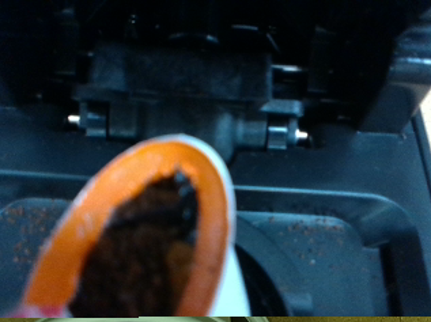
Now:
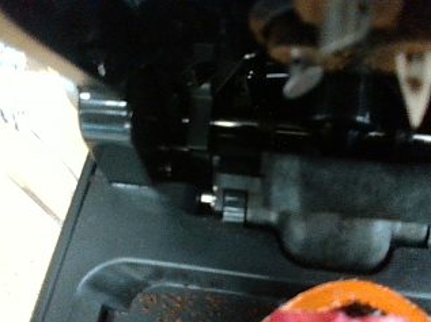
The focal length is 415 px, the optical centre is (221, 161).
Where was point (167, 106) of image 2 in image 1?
[33, 32]
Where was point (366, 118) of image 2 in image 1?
[215, 38]
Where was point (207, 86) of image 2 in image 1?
[71, 10]
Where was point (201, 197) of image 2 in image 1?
[68, 119]
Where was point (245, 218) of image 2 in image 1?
[107, 132]
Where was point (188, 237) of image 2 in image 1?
[51, 149]
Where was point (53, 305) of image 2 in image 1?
out of view
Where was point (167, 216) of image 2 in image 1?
[31, 133]
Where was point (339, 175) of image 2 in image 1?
[158, 60]
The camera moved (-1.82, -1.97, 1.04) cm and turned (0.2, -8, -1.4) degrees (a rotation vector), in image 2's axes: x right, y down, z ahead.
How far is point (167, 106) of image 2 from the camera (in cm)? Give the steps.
Same point in image 1: (33, 32)
Lens distortion: small
Corrected for the turn = (33, 32) rotated by (-0.2, 8, 1.4) degrees = (102, 36)
Disparity in y = 36 - 106 = -70 px
Pixels from centre = 36 - 161 = -125 px
Depth = (focal length · move down - pixels from centre · move ahead) / disparity = (415 · (-1.97) - (-125) · 1.04) / (-70) = (-817.55 - (-130)) / (-70) = -687.55 / (-70) = 9.8 cm
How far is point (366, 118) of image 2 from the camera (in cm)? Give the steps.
Same point in image 1: (215, 38)
Lens distortion: small
Corrected for the turn = (215, 38) rotated by (-0.2, 8, 1.4) degrees = (276, 39)
Disparity in x = 276 - 366 = -90 px
Pixels from centre = 276 - 221 = 55 px
Depth = (focal length · move right - pixels from centre · move ahead) / disparity = (415 · (-1.82) - 55 · 1.04) / (-90) = (-755.3 - 57.2) / (-90) = -812.5 / (-90) = 9.0 cm
